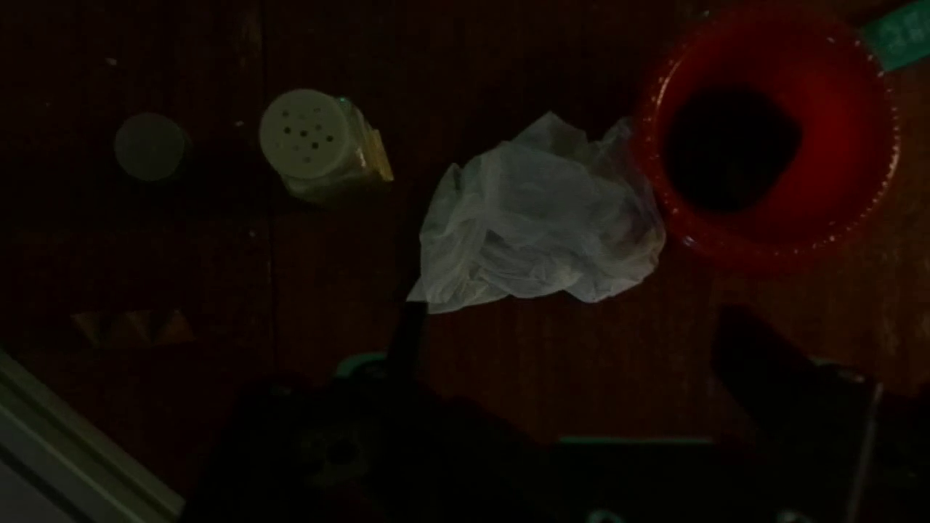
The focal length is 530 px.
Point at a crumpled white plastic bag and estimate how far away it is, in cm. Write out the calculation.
Pixel: (538, 226)
Endpoints: (526, 128), (538, 296)
Span in pixels = √((538 − 526)² + (296 − 128)²) = 168 px
Physical span ≈ 10.7 cm
Distance = focal length × physical span ÷ span in pixels = 530 × 10.7 ÷ 168 = 33.8 cm
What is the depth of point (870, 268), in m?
0.349
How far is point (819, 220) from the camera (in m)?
0.308
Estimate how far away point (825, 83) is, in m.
0.317
